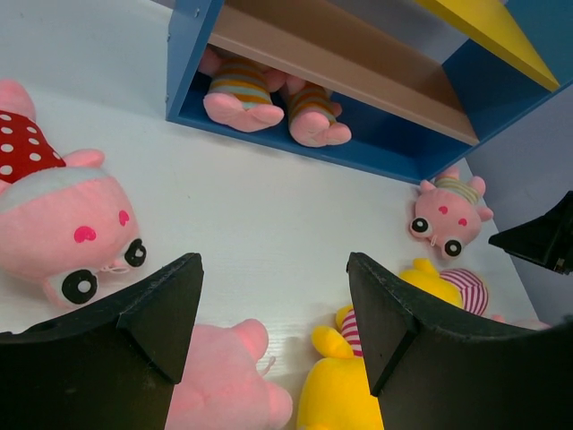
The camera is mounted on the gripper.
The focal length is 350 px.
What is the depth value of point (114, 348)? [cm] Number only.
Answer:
7.5
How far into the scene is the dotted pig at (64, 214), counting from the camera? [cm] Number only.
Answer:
26.1
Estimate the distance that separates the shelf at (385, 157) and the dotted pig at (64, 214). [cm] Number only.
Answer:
55.3
